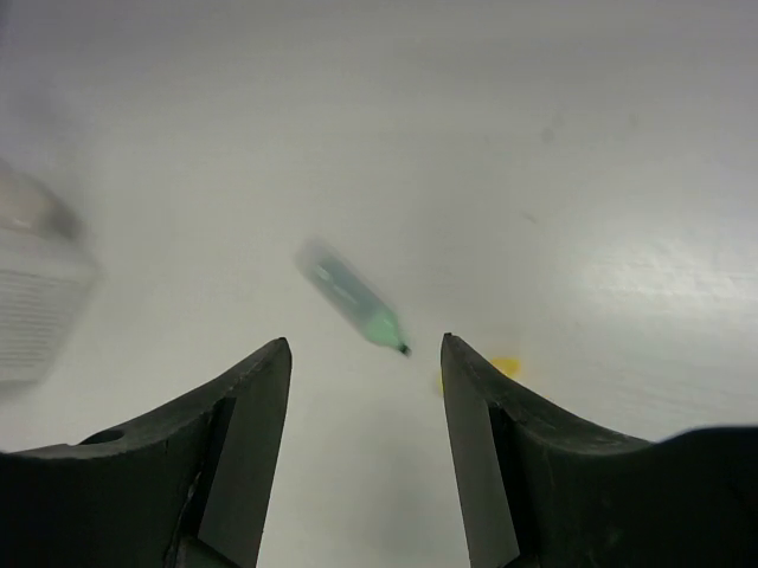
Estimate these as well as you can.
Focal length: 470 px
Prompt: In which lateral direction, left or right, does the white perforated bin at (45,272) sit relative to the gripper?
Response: left

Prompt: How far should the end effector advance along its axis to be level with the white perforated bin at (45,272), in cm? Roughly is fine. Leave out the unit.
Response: 17

